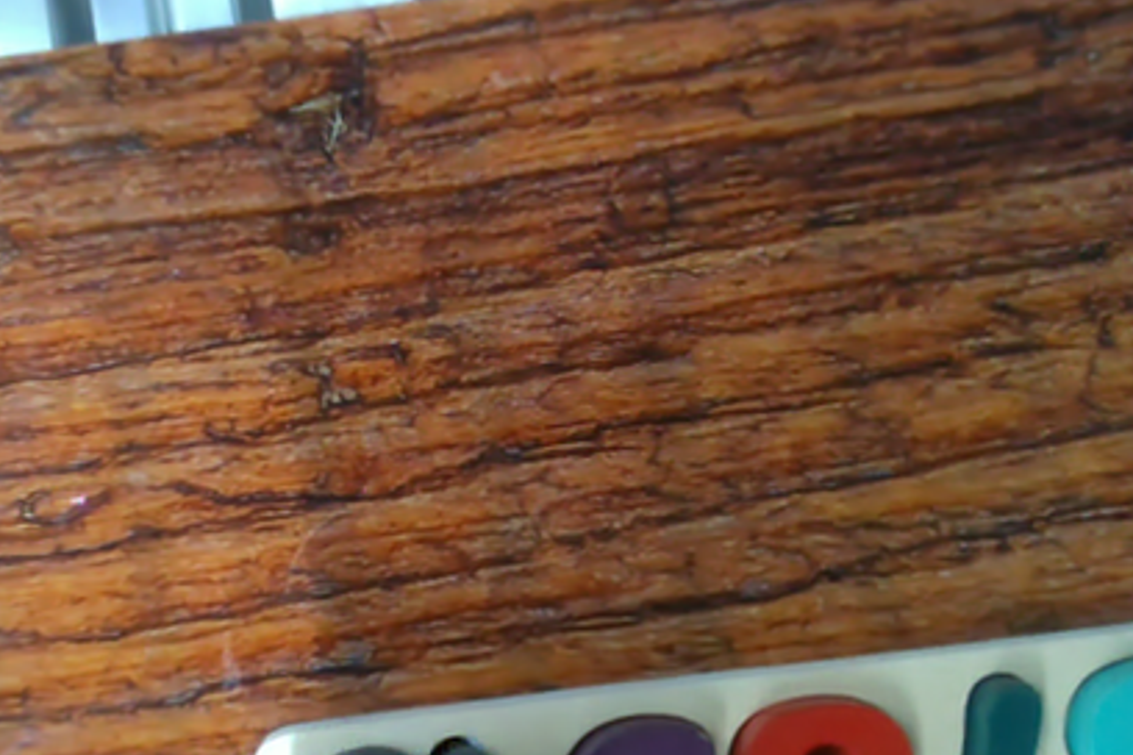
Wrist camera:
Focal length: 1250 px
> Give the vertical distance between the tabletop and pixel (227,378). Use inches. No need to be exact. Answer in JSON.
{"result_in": 0}
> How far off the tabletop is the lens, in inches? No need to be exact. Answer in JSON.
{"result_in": 11}
